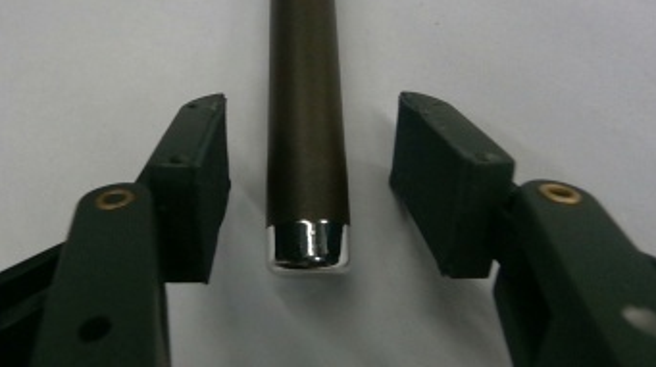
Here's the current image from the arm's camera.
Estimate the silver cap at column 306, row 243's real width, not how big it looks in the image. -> 1.0 centimeters
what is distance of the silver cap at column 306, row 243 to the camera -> 8.6 centimeters
